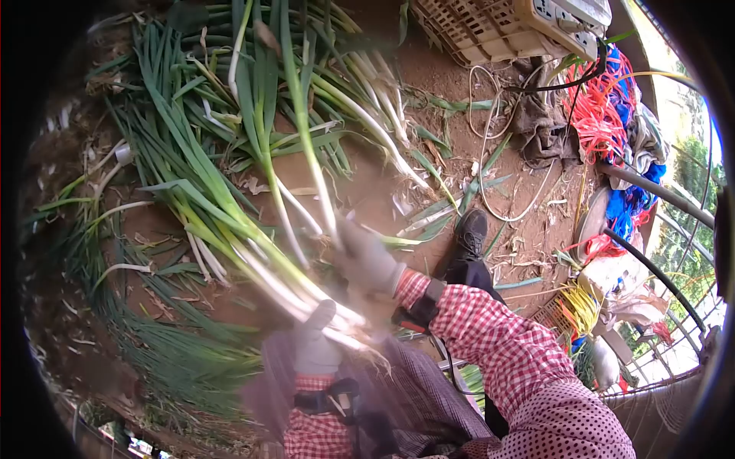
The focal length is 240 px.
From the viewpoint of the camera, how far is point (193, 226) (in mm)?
306

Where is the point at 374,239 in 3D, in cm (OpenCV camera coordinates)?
(-0.1, -0.6, 34.8)

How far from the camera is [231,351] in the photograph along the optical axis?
73.8 centimetres

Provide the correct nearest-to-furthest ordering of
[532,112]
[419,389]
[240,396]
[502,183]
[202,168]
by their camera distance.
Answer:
[202,168] → [419,389] → [532,112] → [502,183] → [240,396]

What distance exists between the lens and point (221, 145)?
1.282 feet

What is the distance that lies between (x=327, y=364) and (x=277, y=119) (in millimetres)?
473

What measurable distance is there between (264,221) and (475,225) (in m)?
0.556

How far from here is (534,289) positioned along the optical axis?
36.80 inches

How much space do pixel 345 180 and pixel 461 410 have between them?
53.3cm

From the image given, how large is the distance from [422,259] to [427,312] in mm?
361

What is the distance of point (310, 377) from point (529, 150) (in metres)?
0.778

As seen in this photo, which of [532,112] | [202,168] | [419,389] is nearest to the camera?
[202,168]

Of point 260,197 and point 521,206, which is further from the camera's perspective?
point 521,206

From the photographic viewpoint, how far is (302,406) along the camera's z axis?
0.266 m

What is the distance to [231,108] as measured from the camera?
35.6 cm

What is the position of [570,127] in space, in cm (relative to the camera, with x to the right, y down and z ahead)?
(61.7, -36.8, 48.1)

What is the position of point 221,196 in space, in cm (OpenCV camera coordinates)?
(-22.7, -7.1, 28.8)

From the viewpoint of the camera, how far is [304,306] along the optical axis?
319 mm

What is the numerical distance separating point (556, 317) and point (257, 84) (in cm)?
150.5

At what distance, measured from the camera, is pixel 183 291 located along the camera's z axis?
22.51 inches

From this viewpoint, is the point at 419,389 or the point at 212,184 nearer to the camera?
the point at 212,184

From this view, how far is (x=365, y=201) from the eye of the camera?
0.560m
